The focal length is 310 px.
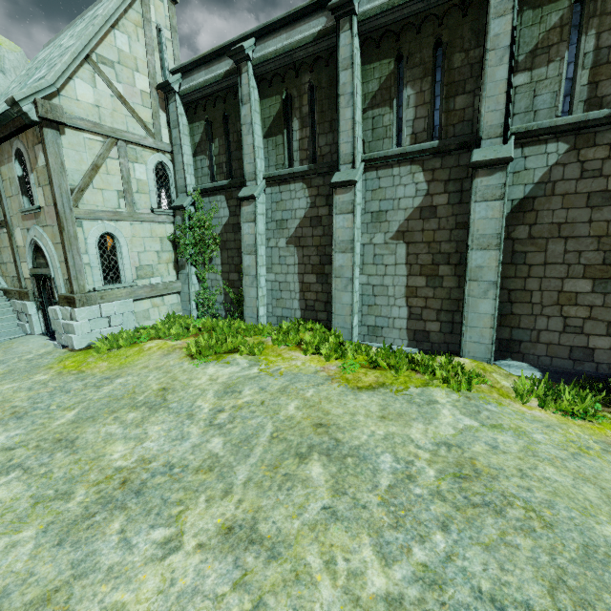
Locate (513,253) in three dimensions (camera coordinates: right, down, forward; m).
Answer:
(5.15, -1.29, 7.58)

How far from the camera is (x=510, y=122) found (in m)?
7.36

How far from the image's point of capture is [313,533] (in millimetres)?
3197

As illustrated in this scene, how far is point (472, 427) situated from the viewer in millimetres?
4871

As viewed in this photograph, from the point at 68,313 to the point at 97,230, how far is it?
9.73 feet

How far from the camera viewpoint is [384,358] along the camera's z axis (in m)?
7.58

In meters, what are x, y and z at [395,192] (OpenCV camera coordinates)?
(2.61, -3.27, 8.84)

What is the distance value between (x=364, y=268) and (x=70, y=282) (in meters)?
9.58

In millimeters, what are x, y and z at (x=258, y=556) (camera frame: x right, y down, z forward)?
(-465, 2466, 3006)

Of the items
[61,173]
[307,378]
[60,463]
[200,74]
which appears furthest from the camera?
[200,74]

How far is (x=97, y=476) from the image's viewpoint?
4.60m

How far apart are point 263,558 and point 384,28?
1156 cm

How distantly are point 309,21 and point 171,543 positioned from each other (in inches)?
499

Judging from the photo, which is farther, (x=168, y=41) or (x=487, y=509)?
(x=168, y=41)

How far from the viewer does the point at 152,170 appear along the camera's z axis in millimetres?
12086

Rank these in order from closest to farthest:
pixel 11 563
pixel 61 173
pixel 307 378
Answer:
1. pixel 11 563
2. pixel 307 378
3. pixel 61 173

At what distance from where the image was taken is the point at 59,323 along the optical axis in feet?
33.2

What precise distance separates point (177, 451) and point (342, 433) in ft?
8.95

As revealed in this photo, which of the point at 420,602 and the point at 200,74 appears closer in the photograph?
the point at 420,602

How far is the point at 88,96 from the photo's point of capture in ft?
33.0

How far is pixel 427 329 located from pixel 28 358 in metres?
12.6

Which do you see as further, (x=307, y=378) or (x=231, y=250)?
(x=231, y=250)

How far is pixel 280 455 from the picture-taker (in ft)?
14.8
